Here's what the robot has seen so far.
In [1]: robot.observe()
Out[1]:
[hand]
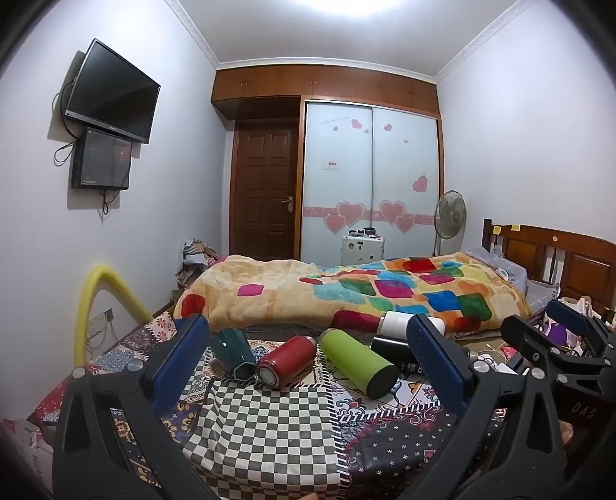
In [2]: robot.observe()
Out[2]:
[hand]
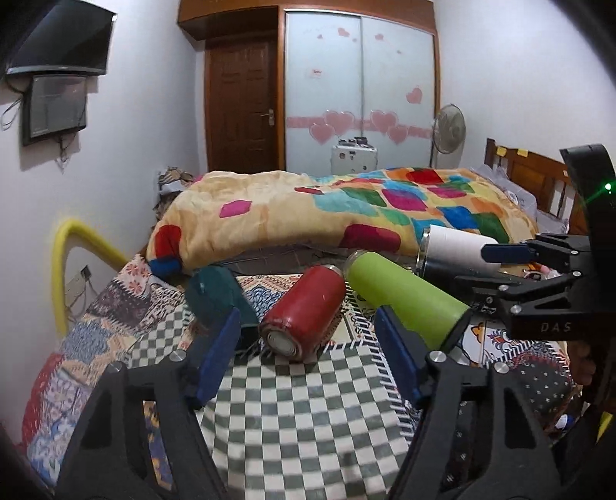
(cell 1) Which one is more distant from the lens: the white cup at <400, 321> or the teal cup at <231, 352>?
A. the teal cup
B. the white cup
B

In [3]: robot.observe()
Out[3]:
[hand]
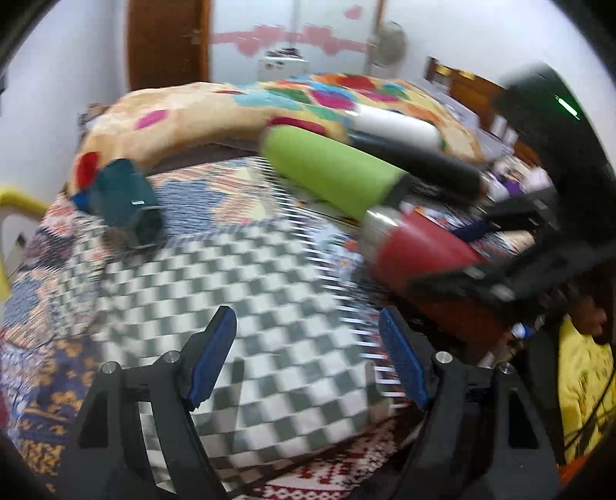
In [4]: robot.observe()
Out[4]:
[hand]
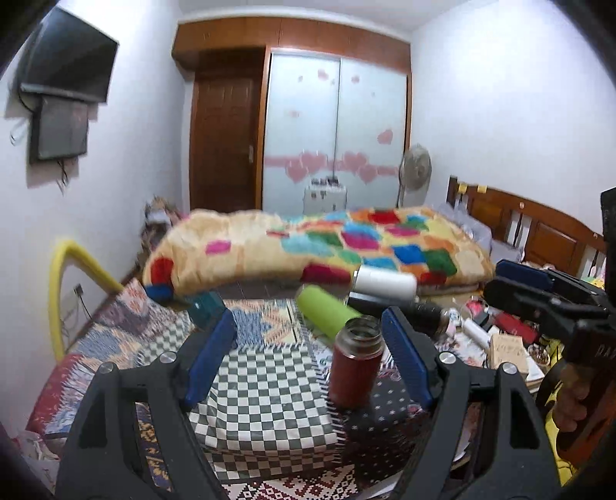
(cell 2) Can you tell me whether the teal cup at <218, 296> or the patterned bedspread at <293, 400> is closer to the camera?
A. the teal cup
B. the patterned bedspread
B

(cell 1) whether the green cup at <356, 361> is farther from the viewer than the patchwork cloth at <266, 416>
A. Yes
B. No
A

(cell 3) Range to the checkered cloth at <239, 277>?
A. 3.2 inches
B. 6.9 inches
B

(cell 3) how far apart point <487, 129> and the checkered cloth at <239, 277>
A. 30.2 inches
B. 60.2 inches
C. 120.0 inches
B

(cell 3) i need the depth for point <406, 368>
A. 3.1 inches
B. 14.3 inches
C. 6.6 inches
A

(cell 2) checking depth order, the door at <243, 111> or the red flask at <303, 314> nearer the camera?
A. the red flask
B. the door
A

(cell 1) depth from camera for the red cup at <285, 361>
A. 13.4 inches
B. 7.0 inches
A

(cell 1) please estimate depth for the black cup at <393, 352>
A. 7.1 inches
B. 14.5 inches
B

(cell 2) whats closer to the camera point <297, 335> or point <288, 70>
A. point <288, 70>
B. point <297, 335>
B

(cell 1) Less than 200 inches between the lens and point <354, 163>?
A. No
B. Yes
B

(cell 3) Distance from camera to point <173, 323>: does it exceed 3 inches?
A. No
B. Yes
B

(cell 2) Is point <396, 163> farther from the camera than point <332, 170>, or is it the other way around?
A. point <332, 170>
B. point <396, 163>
B

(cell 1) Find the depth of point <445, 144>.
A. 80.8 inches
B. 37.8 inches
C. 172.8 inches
A

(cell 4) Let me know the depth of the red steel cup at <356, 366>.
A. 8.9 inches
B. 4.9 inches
A

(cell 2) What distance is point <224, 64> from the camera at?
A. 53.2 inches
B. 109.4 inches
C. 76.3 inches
C

